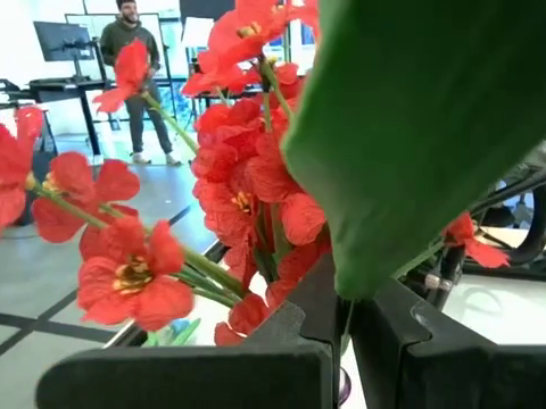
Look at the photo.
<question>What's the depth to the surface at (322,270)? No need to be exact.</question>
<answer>9 cm, roughly.</answer>
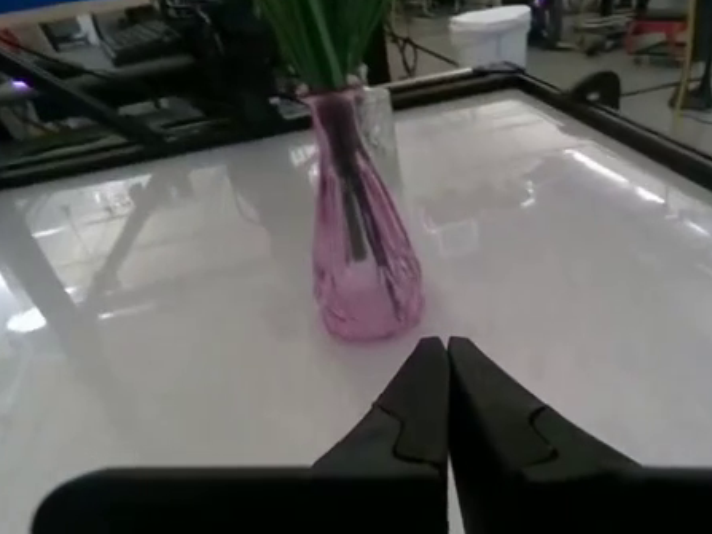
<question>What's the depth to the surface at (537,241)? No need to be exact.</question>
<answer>38 cm, roughly.</answer>
